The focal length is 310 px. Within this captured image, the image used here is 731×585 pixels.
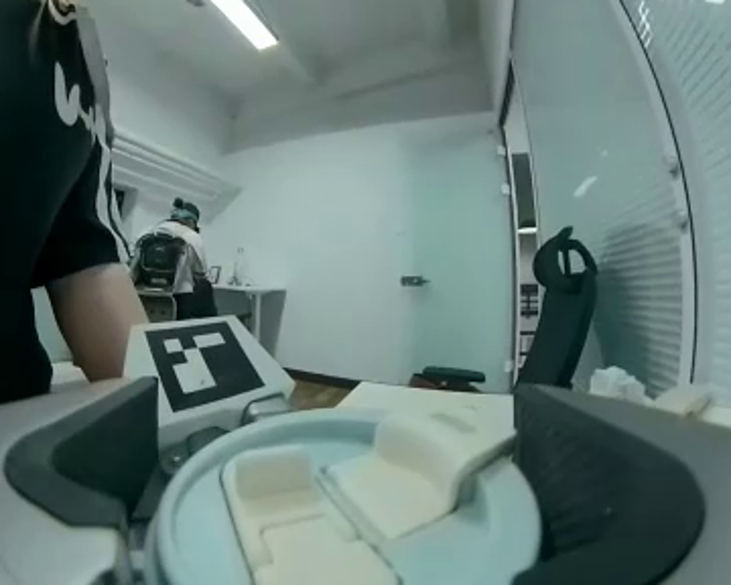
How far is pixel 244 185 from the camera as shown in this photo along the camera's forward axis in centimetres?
310.9

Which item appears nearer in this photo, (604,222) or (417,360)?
(604,222)

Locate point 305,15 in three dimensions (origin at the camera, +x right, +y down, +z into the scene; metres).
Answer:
(-0.481, -2.487, 2.037)

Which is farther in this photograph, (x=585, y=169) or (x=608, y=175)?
(x=585, y=169)

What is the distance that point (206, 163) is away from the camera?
3004mm

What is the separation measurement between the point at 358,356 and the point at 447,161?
1.858 meters

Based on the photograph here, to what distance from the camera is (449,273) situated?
8.035ft

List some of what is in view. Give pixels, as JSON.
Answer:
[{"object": "lid", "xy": [344, 539]}]

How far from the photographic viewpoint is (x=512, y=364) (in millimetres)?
2325

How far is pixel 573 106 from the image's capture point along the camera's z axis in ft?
2.693

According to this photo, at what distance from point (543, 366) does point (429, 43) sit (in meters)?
2.987

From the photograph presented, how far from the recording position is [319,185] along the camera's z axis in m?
2.815

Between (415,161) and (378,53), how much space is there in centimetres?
131.2

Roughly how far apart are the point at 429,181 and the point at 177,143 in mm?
2604

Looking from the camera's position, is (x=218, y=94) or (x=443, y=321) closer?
(x=443, y=321)

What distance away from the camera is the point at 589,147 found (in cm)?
77.6

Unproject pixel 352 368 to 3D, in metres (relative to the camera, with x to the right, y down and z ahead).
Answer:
(-0.112, 0.688, 2.760)

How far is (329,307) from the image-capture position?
9.223ft
